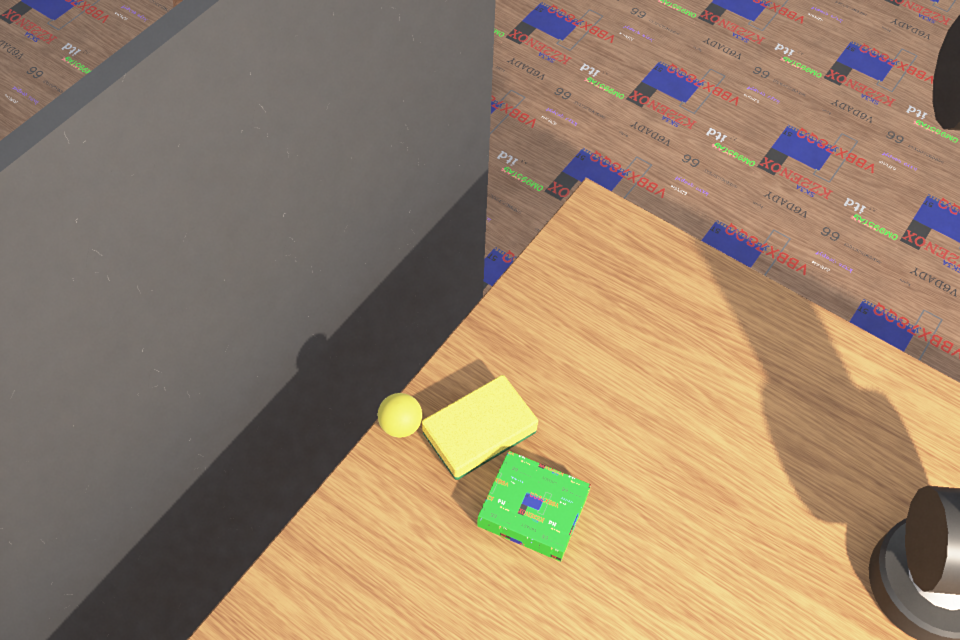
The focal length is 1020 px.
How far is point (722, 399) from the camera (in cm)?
102.9
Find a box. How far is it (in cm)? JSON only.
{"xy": [533, 505], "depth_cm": 93.5}
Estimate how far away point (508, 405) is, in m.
0.990
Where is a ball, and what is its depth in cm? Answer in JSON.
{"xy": [399, 415], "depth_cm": 96.7}
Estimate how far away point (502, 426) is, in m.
0.978
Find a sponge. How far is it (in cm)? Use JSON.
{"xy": [479, 427], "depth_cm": 97.7}
